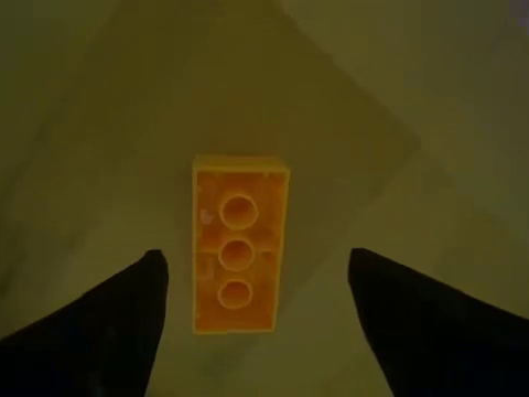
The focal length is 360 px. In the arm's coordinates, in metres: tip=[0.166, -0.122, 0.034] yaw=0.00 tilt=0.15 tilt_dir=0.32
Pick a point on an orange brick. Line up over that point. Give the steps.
Orange brick: at (240, 183)
Going straight down, the gripper lands at: (254, 247)
Offset right in the picture ≈ -0.004 m
Offset up in the picture ≈ 0.022 m
Picture right, in the arm's axes = (cos(yaw), sin(yaw)) = (cos(0.00), sin(0.00)) = (1.000, 0.000)
Picture up, in the arm's axes = (-sin(yaw), cos(yaw)) = (0.000, 1.000)
Move = offset right × picture right + offset up × picture up = -0.004 × (1.000, 0.000) + 0.022 × (0.000, 1.000) = (-0.004, 0.022) m
Target = tip + move = (0.166, -0.122) + (-0.004, 0.022) = (0.162, -0.100) m
Length of the move = √((-0.004)² + 0.022²) = 0.022 m
Lined up to begin with (within 0.02 m)? 0.022 ≥ 0.02, so no
